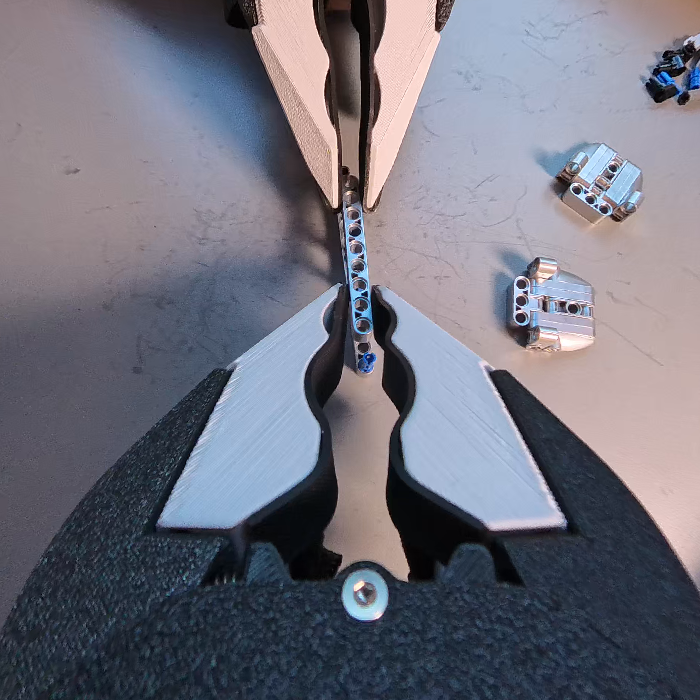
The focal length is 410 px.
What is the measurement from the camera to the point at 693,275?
0.633 feet

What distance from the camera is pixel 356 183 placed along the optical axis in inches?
6.46

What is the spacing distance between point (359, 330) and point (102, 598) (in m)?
0.107

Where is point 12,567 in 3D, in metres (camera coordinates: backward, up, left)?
(-0.153, -0.076, 0.119)

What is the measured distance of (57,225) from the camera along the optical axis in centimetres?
18.1

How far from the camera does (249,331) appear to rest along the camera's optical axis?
0.176 metres

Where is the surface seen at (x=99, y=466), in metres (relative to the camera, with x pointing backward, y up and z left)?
(-0.162, -0.044, 0.095)

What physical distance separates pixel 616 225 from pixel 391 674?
22.2 cm

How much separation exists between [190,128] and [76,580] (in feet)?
0.652

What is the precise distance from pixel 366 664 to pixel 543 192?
21.4 cm

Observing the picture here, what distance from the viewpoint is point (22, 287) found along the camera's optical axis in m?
0.175

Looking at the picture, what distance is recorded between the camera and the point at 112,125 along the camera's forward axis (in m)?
0.194

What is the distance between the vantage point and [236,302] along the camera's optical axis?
17.9cm

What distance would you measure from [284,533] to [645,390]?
0.182 m

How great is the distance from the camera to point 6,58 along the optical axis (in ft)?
0.648

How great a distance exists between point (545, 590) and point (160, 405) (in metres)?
0.152

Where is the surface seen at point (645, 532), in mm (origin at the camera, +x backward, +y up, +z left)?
(-63, -28, -46)

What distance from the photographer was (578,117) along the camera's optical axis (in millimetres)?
210
